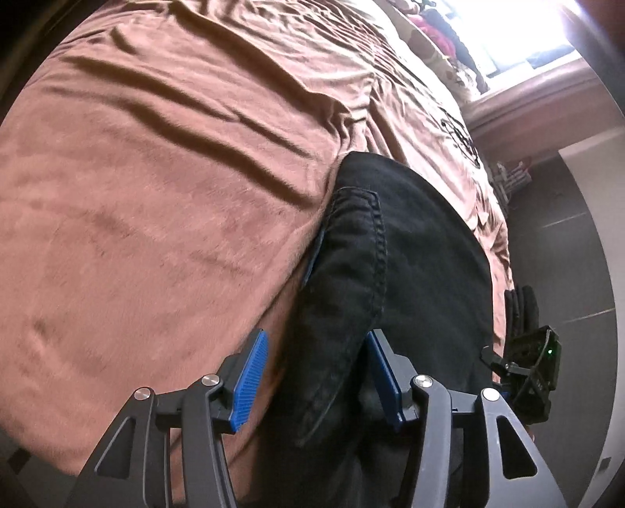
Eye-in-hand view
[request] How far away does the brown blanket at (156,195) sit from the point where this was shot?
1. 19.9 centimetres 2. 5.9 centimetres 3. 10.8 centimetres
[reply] 3. 10.8 centimetres
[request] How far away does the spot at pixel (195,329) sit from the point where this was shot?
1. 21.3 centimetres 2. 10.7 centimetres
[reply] 2. 10.7 centimetres
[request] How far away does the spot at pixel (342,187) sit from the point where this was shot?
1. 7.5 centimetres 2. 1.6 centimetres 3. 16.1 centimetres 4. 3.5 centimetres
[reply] 3. 16.1 centimetres
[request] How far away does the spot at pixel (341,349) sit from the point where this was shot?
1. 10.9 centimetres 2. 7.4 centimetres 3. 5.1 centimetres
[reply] 1. 10.9 centimetres
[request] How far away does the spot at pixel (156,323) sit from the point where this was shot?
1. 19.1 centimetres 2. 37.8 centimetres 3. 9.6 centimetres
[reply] 3. 9.6 centimetres
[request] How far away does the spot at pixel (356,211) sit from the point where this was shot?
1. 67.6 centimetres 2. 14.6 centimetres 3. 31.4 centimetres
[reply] 2. 14.6 centimetres
